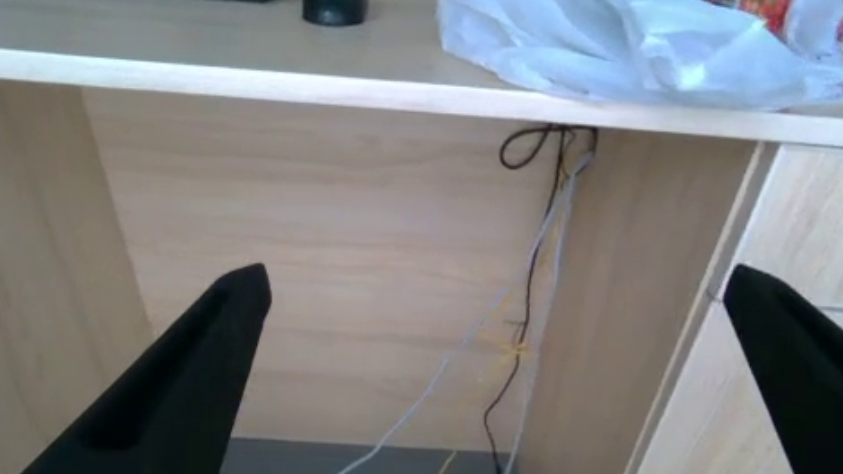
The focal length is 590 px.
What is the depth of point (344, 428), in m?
1.26
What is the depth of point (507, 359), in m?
1.12
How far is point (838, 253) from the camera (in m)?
0.44
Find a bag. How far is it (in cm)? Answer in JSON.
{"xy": [589, 35], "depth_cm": 33.8}
